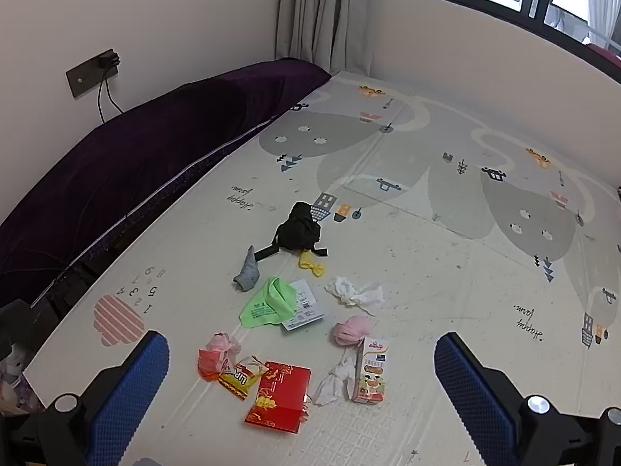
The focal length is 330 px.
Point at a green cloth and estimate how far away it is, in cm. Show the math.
Position in the image: (273, 304)
Opposite edges: (254, 327), (291, 286)
Size in pixels = √((291 − 254)² + (327 − 286)²) = 55 px
True size ≈ 11.5 cm
Depth = focal length × true size ÷ size in pixels = 330 × 11.5 ÷ 55 = 69.0 cm
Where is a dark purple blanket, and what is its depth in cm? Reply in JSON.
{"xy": [143, 147], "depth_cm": 79.4}
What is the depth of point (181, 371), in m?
0.573
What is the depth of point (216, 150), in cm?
99.1
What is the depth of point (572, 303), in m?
0.658
